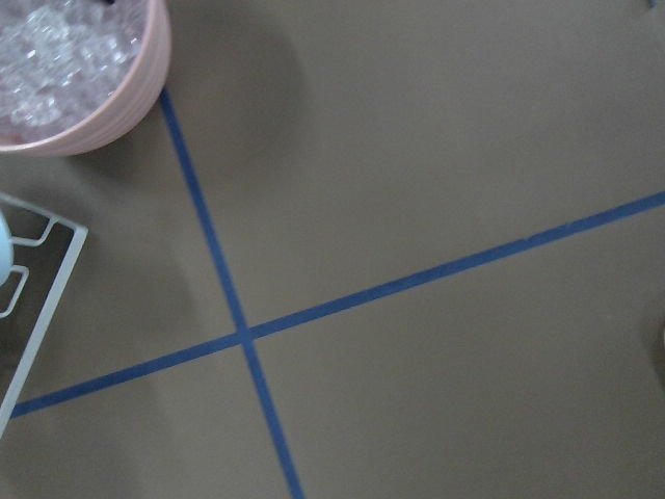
What's the depth to point <615, 320>? [centimetres] A rough figure will do. Answer in JSON. -> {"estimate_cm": 36}
For this image, determine the depth of point <89, 432>. [centimetres] A rough figure will do. Answer in JSON. -> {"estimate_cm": 39}
From this vantage point, how far off is point <514, 106>? [centimetres] A rough figure will do. Answer in JSON. -> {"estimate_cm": 38}
How far does point <514, 106> sit from point <212, 286>? [centimetres] A rough figure will do. Answer in JSON. -> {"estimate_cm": 28}
How far does point <316, 455> lie from the point of view of this shot? [centimetres] A rough figure will do. Answer in JSON. -> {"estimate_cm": 37}
